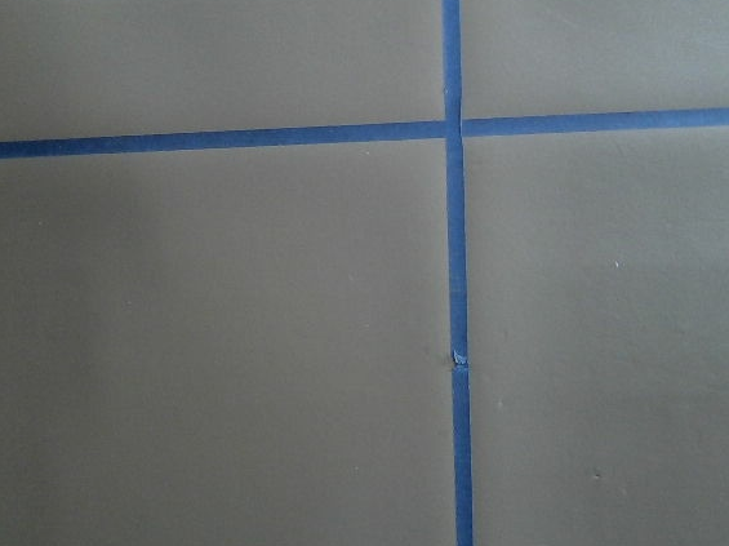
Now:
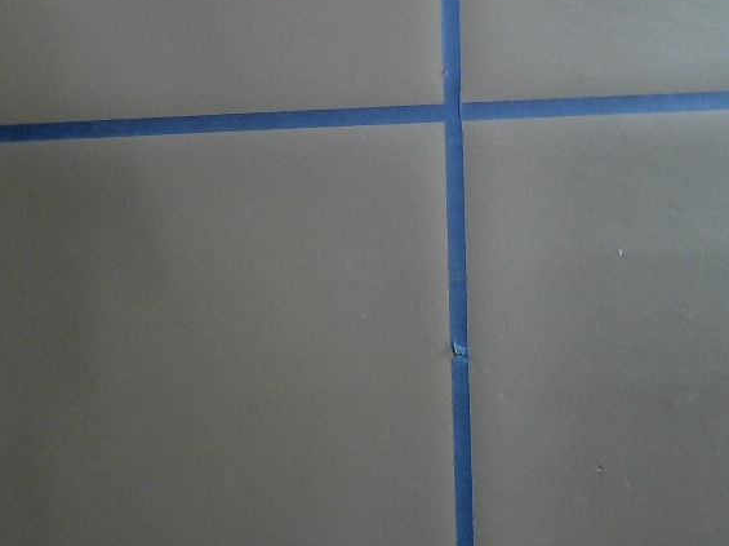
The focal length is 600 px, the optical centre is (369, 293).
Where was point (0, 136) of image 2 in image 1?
[15, 151]
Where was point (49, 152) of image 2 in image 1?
[62, 167]
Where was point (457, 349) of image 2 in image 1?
[457, 358]
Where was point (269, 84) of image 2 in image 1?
[275, 101]
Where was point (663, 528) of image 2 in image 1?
[660, 535]
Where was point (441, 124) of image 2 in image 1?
[442, 140]
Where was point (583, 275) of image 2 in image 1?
[581, 287]
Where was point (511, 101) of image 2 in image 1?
[510, 117]
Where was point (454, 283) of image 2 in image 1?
[455, 294]
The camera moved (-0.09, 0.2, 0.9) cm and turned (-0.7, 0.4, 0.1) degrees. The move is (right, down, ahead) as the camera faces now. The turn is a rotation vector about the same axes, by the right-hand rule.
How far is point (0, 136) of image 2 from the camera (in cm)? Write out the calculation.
In image 1: (15, 151)
Lens distortion: small
Corrected for the turn = (15, 151) rotated by (0.7, -0.4, -0.1) degrees = (8, 143)
Disparity in x = 8 - 0 = 8 px, too small to triangulate
Depth by eye ~ 34.8 cm
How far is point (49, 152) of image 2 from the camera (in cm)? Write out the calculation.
In image 1: (62, 167)
Lens distortion: small
Corrected for the turn = (62, 167) rotated by (0.7, -0.4, -0.1) degrees = (56, 159)
Disparity in x = 56 - 49 = 7 px, too small to triangulate
Depth by eye ~ 34.7 cm
